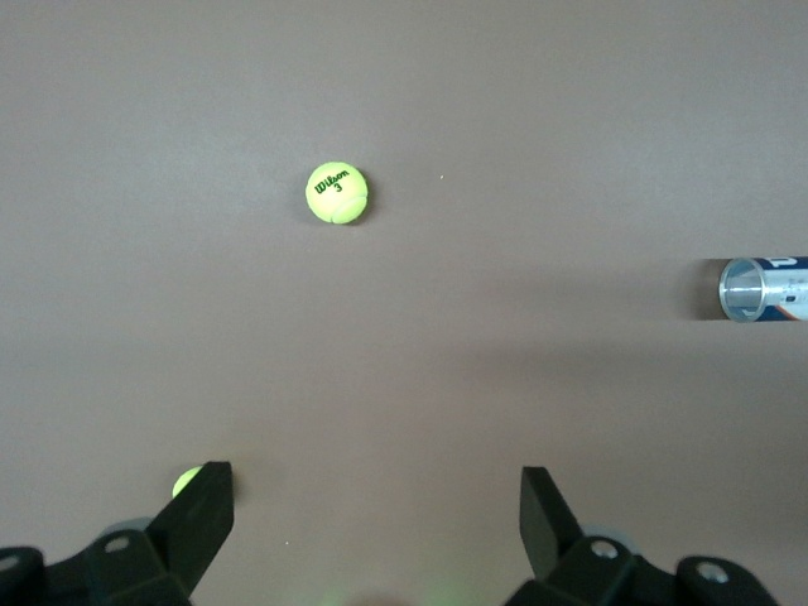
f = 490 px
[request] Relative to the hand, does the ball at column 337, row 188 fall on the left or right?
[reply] Left
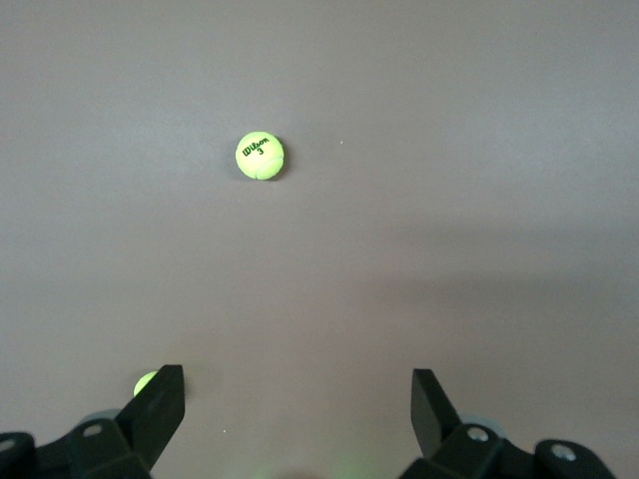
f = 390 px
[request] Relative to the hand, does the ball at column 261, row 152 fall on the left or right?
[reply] Left
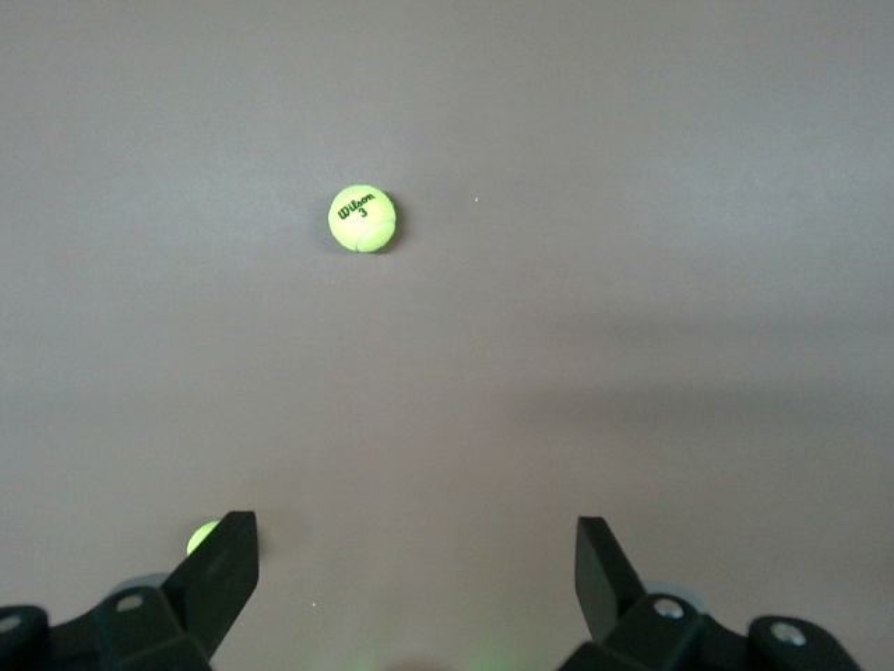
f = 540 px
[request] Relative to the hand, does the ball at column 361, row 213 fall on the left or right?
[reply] Left
